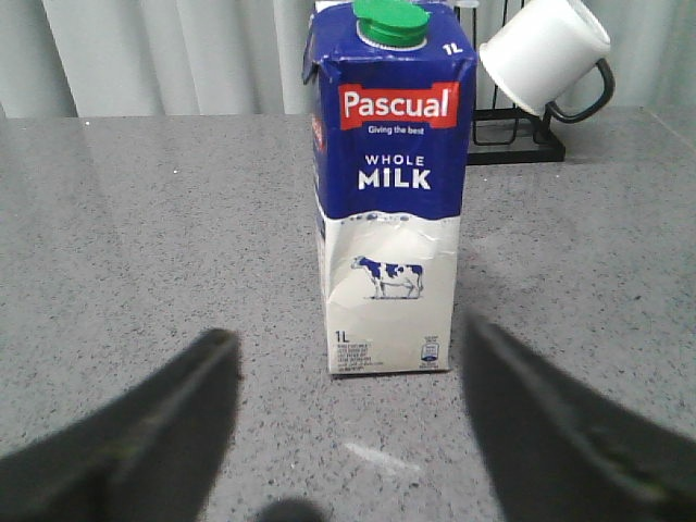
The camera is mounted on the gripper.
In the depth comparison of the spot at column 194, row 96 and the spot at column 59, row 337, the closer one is the spot at column 59, row 337.
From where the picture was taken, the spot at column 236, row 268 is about 42.9 cm away.
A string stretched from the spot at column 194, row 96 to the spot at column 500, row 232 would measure 45.6 cm.
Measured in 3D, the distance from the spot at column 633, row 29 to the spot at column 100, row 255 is 62.7 cm.
